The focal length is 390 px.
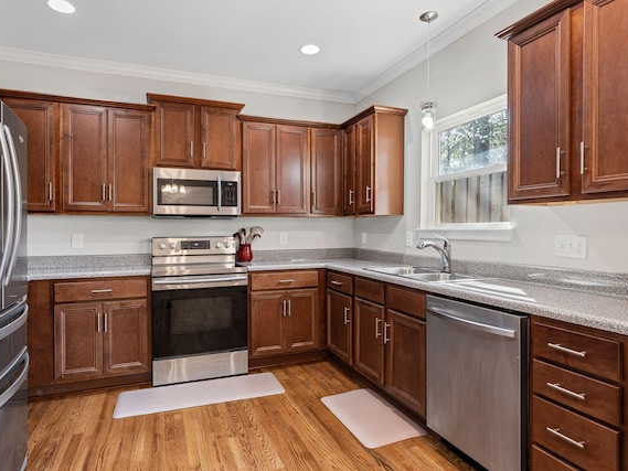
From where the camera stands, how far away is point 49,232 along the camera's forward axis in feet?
10.8

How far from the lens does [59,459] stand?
2.09 meters

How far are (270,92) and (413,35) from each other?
1581mm

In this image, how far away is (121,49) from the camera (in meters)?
3.16

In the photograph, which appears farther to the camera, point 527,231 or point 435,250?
point 435,250

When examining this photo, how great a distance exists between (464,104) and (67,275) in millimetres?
3122

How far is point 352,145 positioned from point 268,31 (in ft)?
4.18

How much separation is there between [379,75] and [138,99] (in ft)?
7.38

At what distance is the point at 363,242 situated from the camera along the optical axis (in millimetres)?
4171

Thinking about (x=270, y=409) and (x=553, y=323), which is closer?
(x=553, y=323)

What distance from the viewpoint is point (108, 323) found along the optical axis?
296 centimetres

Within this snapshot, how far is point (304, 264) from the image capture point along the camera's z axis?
141 inches

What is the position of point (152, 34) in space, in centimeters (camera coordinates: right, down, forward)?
(-121, -150, 293)

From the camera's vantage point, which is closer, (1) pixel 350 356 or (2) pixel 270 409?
(2) pixel 270 409

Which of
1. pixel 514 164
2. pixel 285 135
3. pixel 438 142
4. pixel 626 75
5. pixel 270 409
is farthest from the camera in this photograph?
pixel 285 135

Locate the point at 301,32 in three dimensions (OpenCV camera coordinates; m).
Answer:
(-0.09, -1.51, 2.93)

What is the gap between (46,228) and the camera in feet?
10.8

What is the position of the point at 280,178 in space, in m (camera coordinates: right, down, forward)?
(-0.32, -0.55, 3.78)

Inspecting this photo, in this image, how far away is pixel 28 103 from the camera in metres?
2.96

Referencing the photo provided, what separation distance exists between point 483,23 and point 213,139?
2.25m

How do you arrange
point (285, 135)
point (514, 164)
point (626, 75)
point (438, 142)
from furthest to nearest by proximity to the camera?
point (285, 135) > point (438, 142) > point (514, 164) > point (626, 75)

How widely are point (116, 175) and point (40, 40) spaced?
3.76 feet

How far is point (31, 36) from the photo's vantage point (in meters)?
2.96
